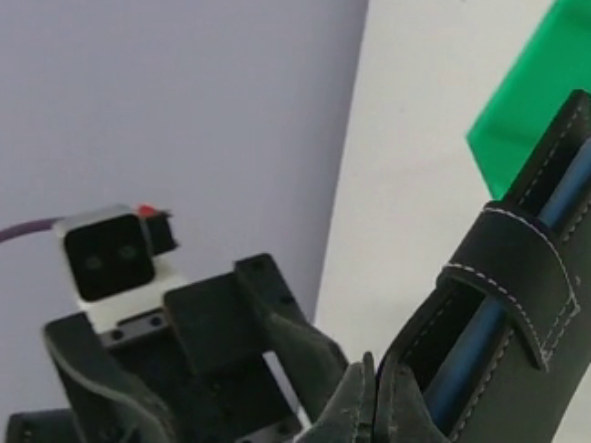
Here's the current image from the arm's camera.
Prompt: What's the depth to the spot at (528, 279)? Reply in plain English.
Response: Relative to the camera, the spot at (528, 279) sits at a depth of 148 mm.

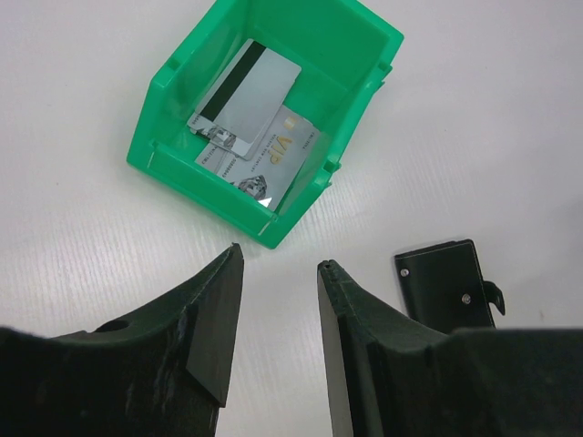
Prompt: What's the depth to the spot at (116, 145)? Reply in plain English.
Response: Relative to the camera, the spot at (116, 145) sits at a depth of 268 mm.

